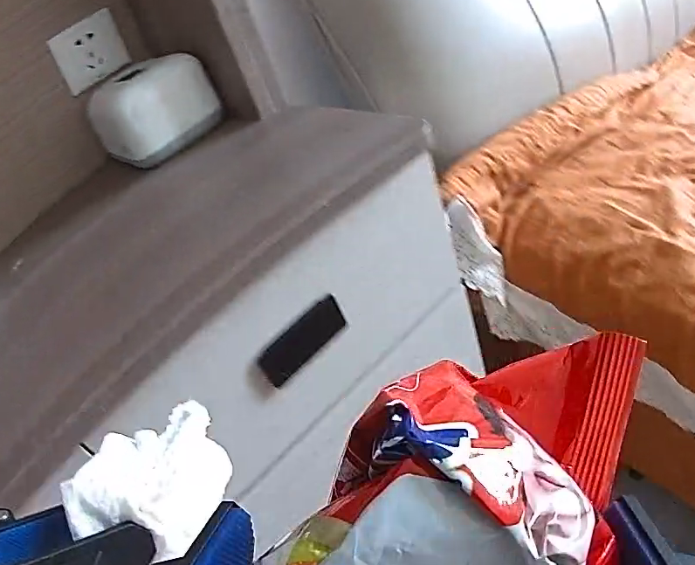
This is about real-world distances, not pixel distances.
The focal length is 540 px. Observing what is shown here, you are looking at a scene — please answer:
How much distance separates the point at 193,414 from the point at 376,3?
60.1 cm

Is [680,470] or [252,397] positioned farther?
[680,470]

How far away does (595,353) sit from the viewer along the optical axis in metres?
0.118

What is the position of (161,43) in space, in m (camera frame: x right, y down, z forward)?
(-0.230, -0.295, 0.579)

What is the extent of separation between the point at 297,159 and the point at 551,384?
0.332 meters

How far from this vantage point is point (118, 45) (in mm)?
592

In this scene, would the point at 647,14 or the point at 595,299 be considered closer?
the point at 595,299

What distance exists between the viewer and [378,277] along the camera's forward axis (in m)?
0.426

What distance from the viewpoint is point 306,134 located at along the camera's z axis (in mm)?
447

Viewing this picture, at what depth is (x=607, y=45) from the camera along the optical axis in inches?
32.87

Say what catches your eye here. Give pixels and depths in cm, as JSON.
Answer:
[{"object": "low table", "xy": [219, 210], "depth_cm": 39.2}, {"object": "white tissue box", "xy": [154, 109], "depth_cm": 50.0}, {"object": "large crumpled red snack bag", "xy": [472, 498], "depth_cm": 8.2}]

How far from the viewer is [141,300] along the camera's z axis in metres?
0.334

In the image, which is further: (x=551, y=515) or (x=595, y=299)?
(x=595, y=299)

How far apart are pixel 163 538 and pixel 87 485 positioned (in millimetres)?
34

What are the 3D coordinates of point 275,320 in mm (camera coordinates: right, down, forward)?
(-51, 26, 374)

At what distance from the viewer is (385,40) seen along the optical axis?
648 mm

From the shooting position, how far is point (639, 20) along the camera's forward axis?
0.885 meters

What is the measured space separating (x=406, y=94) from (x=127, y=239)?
1.402ft
